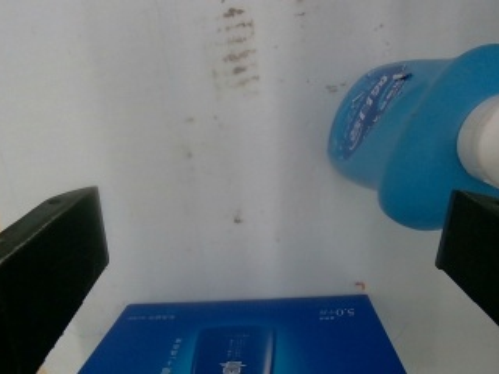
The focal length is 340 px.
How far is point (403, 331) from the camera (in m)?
0.338
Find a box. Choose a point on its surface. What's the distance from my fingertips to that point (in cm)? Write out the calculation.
Where the fingertips would meet: at (266, 209), depth ≈ 11.4 cm
Box: at (309, 335), depth ≈ 28.0 cm
Ahead = object depth − fingertip depth = 28.0 − 11.4 = 16.6 cm
Right of the fingertips ≈ 5.0 cm
Down from the fingertips ≈ 11.6 cm
Total distance = √(ahead² + right² + down²) = √(16.6² + 5.0² + 11.6²) = 20.9 cm
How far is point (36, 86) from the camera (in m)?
0.306
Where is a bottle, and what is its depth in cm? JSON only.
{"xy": [449, 125], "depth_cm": 12.7}
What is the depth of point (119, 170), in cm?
32.0
